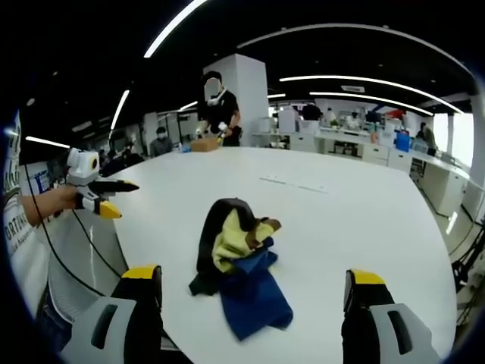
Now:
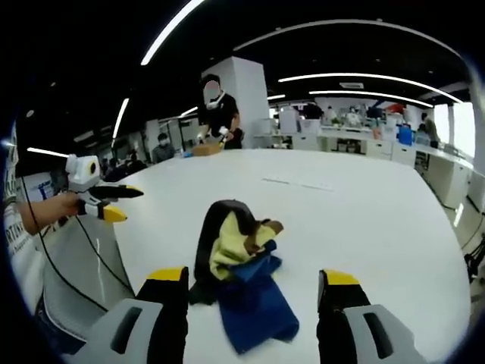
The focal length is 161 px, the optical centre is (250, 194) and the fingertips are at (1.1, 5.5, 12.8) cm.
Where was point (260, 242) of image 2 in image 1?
[260, 238]
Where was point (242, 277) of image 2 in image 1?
[244, 270]
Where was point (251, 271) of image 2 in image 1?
[252, 264]
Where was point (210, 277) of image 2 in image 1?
[213, 269]
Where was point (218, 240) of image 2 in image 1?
[221, 235]
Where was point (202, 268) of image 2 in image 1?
[205, 260]
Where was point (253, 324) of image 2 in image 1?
[252, 313]
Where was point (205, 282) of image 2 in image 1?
[207, 274]
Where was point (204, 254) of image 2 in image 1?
[207, 248]
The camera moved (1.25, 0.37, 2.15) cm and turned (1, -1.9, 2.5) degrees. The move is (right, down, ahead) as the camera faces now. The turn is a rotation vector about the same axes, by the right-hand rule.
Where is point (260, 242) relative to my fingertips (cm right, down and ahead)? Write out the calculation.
Match in image 1: (260, 238)
Lens distortion: small
With the camera's turn undone = (260, 238) rotated by (-1, 1.9, -2.5) degrees = (267, 241)
Parallax in x = 267 - 260 = 7 px, too small to triangulate
Estimated depth ≈ 22.6 cm
Right of the camera = (x - centre x) * depth / focal length = (260 - 250) * 22.6 / 161 = 1.4 cm
Down from the camera = (y - centre y) * depth / focal length = (242 - 194) * 22.6 / 161 = 6.7 cm
Offset = (right, down, depth) - fingertips = (1.4, 6.7, 22.6) - (1.1, 5.5, 12.8) = (0.3, 1.2, 9.8) cm
Would closing now pinch that exact spot? no
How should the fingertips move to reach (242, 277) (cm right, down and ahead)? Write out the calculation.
Match in image 1: (244, 270)
Lens distortion: small
With the camera's turn undone = (244, 270) rotated by (-1, 1.9, -2.5) degrees = (253, 274)
Parallax in x = 253 - 242 = 11 px
Pixels from centre = 253 - 250 = 3 px
Depth = (focal length * move right - pixels from centre * move ahead) / parallax = (161 * 1.25 - 3 * 2.15) / 11 = (201.25 - 6.45) / 11 = 194.8 / 11 = 17.7 cm
Right of the camera ≈ -0.9 cm
Down from the camera ≈ 10.1 cm
Offset = (right, down, depth) - fingertips = (-0.9, 10.1, 17.7) - (1.1, 5.5, 12.8) = (-2.0, 4.6, 4.9) cm
Would closing now pinch that exact spot? no
